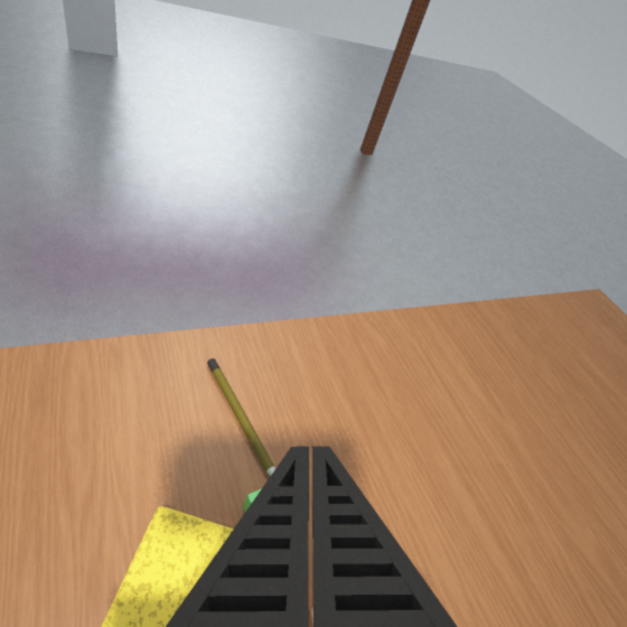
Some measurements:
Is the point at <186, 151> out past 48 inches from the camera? yes
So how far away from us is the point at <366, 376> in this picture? 0.481 metres
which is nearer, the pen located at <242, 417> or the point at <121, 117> the pen located at <242, 417>
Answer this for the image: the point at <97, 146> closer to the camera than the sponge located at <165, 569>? no
